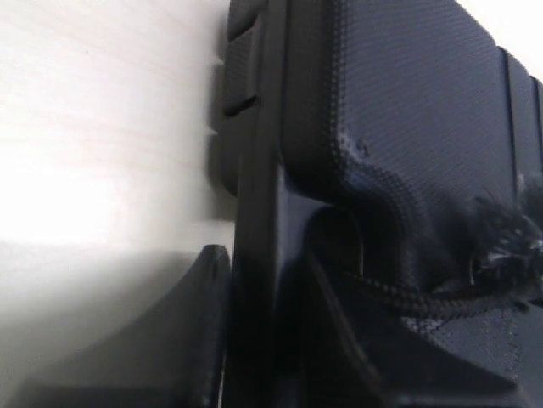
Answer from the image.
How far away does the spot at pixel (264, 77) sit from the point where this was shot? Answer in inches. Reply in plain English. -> In camera coordinates, the spot at pixel (264, 77) has a depth of 4.5 in.
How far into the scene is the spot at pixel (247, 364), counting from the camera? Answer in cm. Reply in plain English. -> The spot at pixel (247, 364) lies at roughly 9.6 cm from the camera.
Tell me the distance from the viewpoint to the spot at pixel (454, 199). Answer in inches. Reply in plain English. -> The z-distance from the camera to the spot at pixel (454, 199) is 5.4 in.
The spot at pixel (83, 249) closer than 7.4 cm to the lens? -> No
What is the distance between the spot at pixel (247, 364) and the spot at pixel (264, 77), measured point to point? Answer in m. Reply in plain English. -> In the real scene, the spot at pixel (247, 364) and the spot at pixel (264, 77) are separated by 0.073 m, point to point.
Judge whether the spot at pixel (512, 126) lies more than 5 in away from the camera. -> Yes
